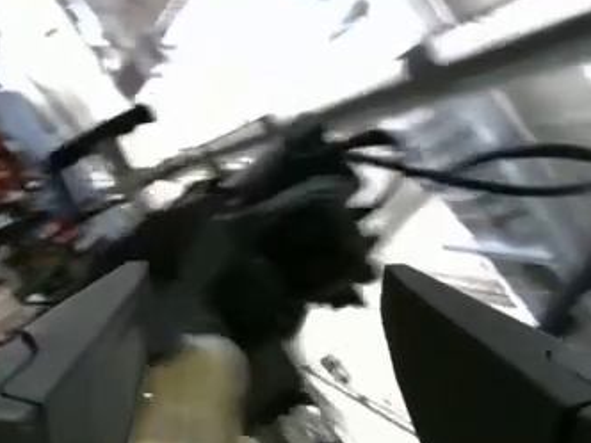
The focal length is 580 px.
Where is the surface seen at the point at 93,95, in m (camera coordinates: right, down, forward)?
(-1.722, -1.076, 4.702)

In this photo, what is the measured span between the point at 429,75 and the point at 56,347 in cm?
177.0

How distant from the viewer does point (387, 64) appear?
1932mm

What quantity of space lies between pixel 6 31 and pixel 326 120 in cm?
349.0

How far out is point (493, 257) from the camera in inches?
111.73

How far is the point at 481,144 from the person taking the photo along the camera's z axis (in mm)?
2577

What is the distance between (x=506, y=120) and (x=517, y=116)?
0.054m

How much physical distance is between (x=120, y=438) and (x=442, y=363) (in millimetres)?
48

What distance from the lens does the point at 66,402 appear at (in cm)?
6.2

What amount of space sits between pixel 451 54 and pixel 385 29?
819mm

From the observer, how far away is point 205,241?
0.256 m

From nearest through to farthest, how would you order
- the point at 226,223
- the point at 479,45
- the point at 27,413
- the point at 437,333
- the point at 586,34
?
the point at 27,413 < the point at 437,333 < the point at 226,223 < the point at 586,34 < the point at 479,45

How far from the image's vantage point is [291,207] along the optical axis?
0.266 meters

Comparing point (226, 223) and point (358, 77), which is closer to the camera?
point (226, 223)

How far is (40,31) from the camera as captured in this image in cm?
449.4

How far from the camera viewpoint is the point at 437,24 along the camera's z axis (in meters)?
2.314

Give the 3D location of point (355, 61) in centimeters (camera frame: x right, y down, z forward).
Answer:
(25.4, -70.1, 253.5)

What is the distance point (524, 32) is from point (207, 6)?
248.6 centimetres

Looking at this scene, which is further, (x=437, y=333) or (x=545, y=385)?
(x=437, y=333)

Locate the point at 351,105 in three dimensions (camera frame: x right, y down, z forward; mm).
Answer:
(200, -427, 2146)

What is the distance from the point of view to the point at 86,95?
15.383 ft

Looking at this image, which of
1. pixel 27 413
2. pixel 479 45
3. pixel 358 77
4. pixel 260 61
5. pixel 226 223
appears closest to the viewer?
pixel 27 413

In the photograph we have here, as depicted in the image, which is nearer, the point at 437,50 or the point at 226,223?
the point at 226,223
